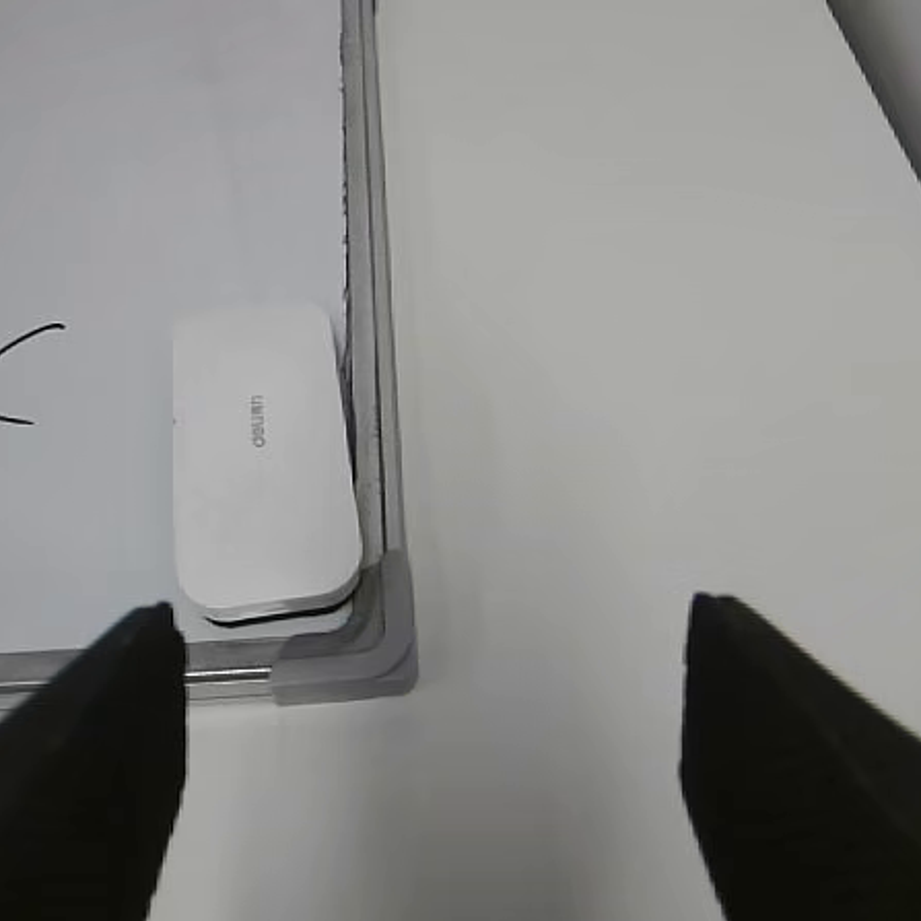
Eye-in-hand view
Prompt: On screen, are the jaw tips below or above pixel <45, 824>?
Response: above

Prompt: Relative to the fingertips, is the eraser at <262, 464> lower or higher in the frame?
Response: higher

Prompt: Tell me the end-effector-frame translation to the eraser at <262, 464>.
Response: left 5.6 centimetres, down 7.6 centimetres and forward 22.5 centimetres

